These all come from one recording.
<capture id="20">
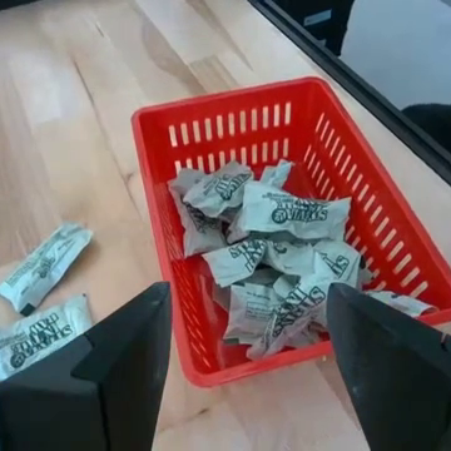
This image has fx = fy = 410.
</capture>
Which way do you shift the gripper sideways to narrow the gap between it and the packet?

left

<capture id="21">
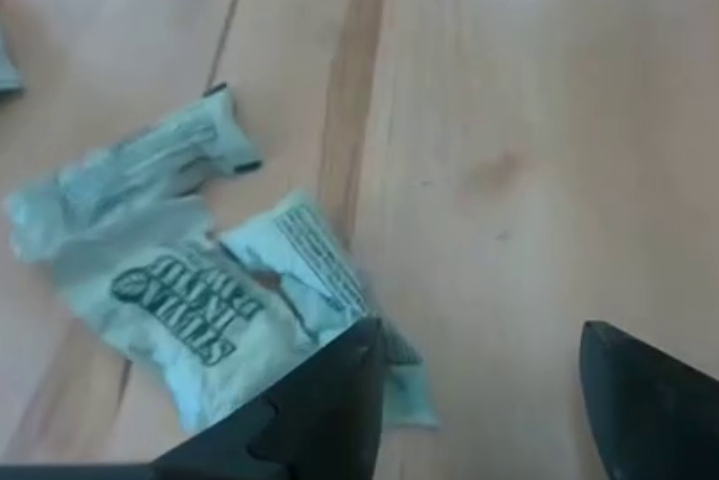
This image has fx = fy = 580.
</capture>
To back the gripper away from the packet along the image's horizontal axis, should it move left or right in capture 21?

right

